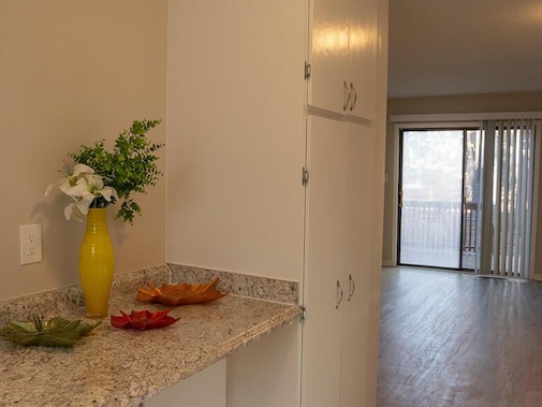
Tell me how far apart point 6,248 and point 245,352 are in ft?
3.02

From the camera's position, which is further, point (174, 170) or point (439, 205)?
point (439, 205)

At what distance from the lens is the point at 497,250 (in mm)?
7180

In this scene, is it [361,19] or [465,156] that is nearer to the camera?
[361,19]

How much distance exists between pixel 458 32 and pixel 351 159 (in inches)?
97.9

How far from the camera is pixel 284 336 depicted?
1.90 m

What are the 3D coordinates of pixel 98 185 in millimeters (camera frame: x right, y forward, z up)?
(-516, 1541, 55)

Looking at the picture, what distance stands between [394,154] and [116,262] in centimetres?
649

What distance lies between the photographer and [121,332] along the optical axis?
1.47m

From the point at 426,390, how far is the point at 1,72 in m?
3.03

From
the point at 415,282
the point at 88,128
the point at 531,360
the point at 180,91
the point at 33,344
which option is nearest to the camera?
the point at 33,344

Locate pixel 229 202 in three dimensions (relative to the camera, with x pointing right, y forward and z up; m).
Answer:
(-0.16, 1.98, 0.00)

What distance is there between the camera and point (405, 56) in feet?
16.3

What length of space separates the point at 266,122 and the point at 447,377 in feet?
8.44

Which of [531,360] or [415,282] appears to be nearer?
[531,360]

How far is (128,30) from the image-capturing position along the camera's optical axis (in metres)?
1.90

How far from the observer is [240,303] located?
1875mm

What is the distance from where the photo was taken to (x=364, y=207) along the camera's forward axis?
96.0 inches

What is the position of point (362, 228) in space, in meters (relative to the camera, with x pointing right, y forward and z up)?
(0.42, 2.42, -0.11)

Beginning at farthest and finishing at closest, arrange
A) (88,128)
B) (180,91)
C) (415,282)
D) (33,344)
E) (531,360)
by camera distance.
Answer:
(415,282) > (531,360) > (180,91) > (88,128) > (33,344)

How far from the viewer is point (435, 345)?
14.1 feet

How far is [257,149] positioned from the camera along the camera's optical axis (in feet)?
6.28

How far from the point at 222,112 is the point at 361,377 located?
4.74 feet
